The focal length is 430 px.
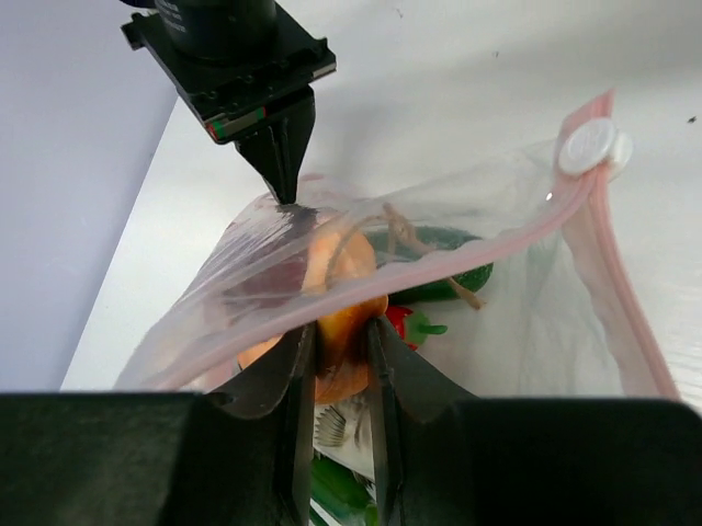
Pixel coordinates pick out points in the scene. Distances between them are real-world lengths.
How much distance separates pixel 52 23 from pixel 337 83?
1.338 feet

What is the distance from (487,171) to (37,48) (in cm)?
58.0

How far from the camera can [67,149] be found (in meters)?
0.56

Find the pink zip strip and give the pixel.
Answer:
(491, 248)

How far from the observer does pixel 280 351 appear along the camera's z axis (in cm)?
10.3

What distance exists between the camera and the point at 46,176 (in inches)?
21.65

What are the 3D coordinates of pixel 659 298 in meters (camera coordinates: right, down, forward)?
(0.142, 0.015, 0.195)

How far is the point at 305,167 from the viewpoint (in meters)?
0.39

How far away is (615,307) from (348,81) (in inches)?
11.75

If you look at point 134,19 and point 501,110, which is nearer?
point 134,19

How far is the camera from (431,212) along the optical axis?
0.957 feet

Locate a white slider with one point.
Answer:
(589, 146)

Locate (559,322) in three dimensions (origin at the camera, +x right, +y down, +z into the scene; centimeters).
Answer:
(10.7, 2.9, 21.9)

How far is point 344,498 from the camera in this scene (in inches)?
9.67

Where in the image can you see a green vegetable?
[439,243]

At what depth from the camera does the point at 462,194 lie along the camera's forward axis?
0.925 feet

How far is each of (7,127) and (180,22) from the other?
472 mm

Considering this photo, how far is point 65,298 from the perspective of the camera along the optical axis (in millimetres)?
585

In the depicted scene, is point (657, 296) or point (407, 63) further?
point (407, 63)
